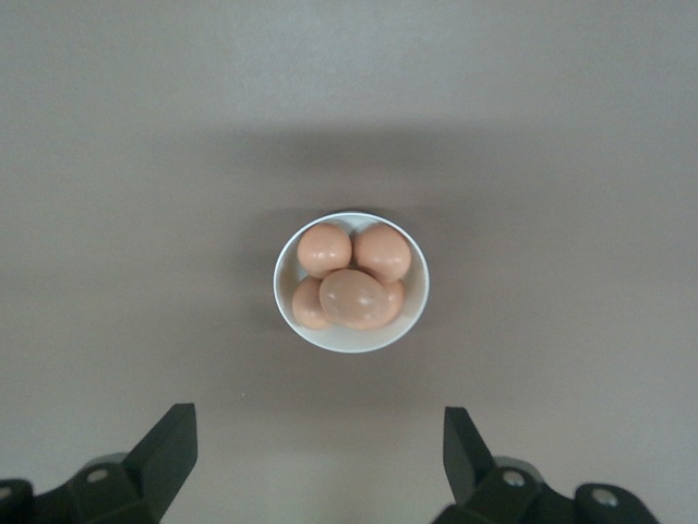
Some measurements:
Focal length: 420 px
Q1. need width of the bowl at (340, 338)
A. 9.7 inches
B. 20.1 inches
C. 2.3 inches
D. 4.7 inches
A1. D. 4.7 inches

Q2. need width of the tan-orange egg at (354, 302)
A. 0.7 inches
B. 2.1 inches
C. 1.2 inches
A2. B. 2.1 inches

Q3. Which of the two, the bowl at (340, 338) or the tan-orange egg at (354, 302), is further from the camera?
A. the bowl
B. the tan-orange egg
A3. A. the bowl

